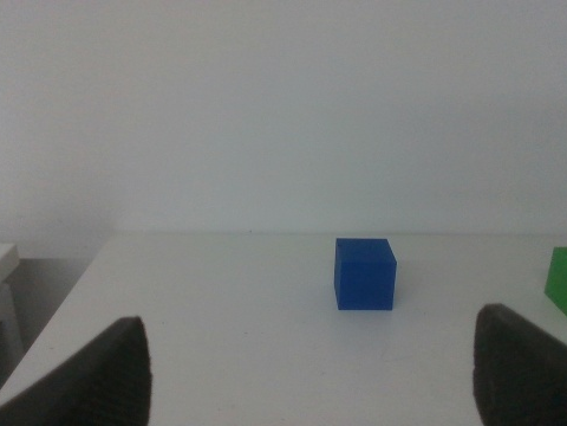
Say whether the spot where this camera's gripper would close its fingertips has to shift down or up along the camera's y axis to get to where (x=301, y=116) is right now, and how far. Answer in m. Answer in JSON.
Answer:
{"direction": "up", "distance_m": 0.139}

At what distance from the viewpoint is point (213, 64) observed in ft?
1.93

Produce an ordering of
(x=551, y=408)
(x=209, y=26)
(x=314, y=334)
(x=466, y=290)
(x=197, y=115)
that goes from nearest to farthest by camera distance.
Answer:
(x=551, y=408) < (x=314, y=334) < (x=466, y=290) < (x=209, y=26) < (x=197, y=115)

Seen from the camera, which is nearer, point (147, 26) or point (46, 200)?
point (147, 26)

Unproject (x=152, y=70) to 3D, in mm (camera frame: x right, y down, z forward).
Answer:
(-143, -156, 594)

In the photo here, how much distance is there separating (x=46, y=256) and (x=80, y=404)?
0.66m

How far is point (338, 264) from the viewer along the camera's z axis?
50.2cm

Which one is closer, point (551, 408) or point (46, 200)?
point (551, 408)

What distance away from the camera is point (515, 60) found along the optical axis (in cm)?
57.5

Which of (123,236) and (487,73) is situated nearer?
(487,73)

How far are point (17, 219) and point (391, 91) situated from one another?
474mm

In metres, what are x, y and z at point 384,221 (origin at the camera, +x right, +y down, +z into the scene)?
(0.124, 0.011, 0.652)

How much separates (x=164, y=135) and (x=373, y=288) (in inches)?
11.89

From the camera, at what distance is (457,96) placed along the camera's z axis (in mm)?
592

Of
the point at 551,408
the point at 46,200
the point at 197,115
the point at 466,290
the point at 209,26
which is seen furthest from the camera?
the point at 46,200

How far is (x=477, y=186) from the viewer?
630 millimetres

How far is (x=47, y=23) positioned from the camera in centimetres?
58.0

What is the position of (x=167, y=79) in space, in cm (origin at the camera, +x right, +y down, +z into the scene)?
(-12.8, -14.7, 59.7)

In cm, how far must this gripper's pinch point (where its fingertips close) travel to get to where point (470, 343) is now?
37.2

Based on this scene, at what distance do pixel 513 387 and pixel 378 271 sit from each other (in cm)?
38.5

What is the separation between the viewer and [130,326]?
0.362ft

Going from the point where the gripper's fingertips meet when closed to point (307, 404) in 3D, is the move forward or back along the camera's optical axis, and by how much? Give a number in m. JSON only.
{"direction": "forward", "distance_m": 0.268}

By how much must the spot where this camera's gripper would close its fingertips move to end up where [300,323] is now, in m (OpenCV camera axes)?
(0.007, 0.071, 0.366)

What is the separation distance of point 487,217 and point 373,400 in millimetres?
341

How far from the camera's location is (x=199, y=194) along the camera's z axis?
0.65m

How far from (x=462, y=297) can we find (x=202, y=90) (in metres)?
0.35

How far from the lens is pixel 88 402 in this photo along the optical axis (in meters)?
0.09
